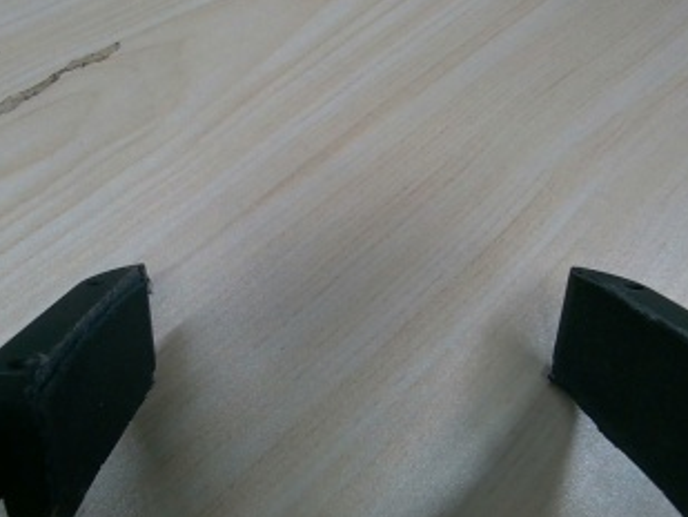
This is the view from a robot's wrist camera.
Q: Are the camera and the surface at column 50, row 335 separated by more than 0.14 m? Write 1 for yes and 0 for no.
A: 0
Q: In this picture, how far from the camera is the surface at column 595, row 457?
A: Roughly 0.103 m
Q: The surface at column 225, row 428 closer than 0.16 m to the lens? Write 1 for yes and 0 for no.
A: 1
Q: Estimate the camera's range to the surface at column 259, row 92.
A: Roughly 0.143 m
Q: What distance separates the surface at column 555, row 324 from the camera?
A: Roughly 0.116 m
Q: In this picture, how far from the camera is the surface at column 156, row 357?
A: Roughly 0.106 m
